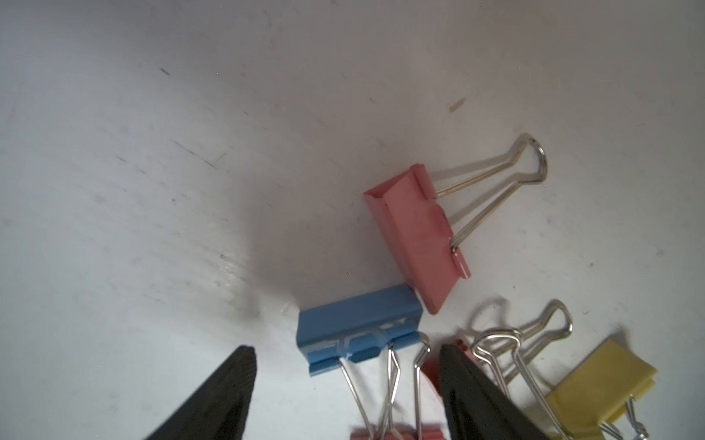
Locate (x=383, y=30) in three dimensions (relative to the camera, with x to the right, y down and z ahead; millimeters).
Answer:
(13, -65, 92)

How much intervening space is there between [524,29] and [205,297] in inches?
6.54

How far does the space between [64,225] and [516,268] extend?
0.191 m

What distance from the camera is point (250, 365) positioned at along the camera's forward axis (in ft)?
0.307

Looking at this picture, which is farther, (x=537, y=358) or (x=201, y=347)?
(x=537, y=358)

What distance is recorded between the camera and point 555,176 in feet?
0.371

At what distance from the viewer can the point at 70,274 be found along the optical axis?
9.5 cm

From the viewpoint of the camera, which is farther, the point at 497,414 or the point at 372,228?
the point at 372,228

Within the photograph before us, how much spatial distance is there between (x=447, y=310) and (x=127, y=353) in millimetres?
144

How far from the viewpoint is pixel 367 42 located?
3.64 inches

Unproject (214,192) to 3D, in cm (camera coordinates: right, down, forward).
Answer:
(-5.2, -0.8, 9.6)

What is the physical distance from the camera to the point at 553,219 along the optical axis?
0.385 ft

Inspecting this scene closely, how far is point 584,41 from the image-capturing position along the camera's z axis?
103 millimetres

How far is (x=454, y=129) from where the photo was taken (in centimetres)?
10.3

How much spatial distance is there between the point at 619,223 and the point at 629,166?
0.086ft

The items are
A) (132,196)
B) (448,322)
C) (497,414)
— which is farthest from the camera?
(448,322)

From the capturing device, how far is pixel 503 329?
127mm

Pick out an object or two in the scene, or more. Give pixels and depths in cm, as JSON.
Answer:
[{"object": "loose blue clip", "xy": [358, 327], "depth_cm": 10.2}]
